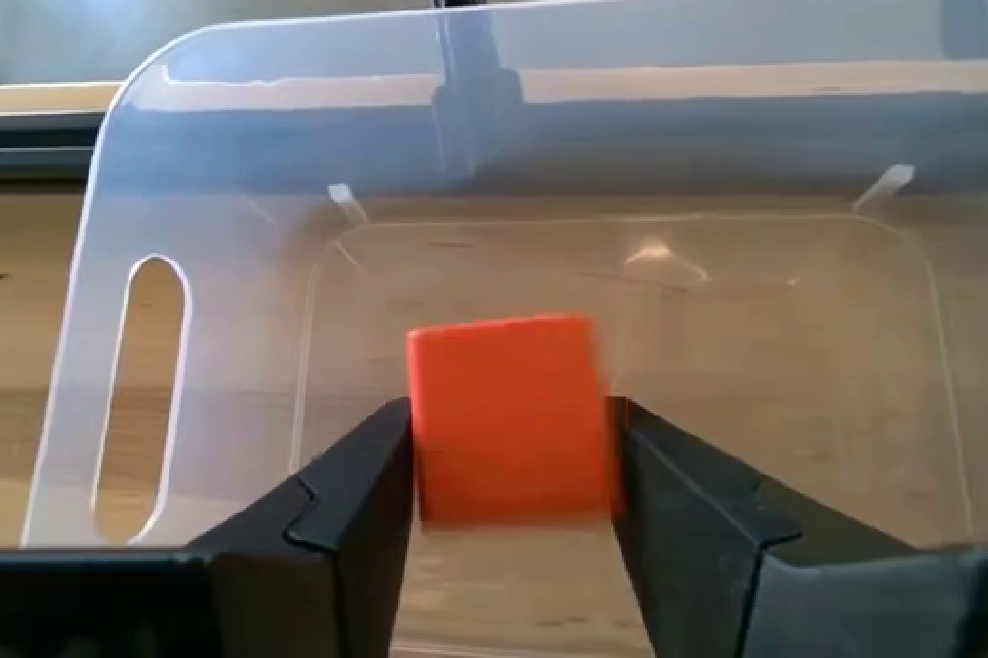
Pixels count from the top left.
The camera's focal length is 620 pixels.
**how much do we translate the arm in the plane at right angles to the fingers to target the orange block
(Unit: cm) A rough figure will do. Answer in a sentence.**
The move is 0 cm to the left and 1 cm up.

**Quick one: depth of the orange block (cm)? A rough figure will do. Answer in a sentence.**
It's roughly 9 cm from the lens.

